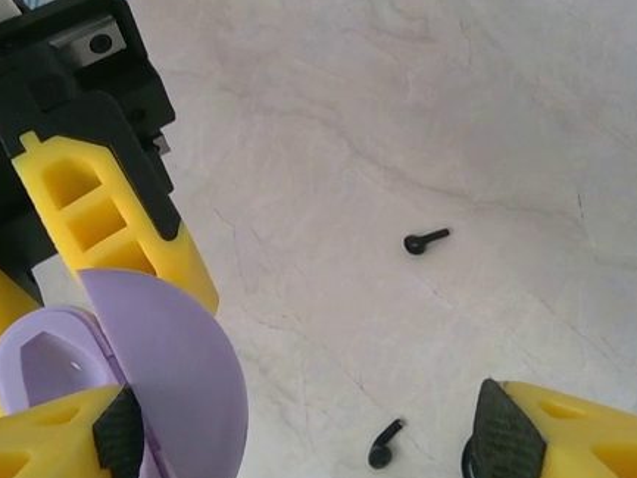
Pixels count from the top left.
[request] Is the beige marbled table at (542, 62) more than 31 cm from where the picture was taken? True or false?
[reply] True.
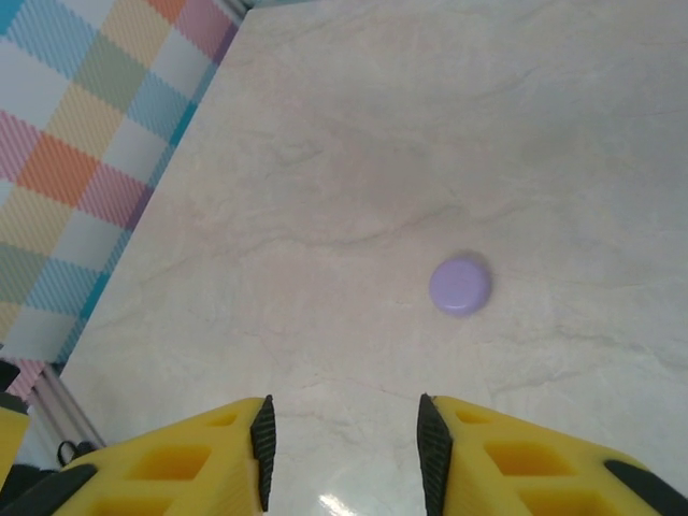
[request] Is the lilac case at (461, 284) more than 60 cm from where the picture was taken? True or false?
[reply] False.
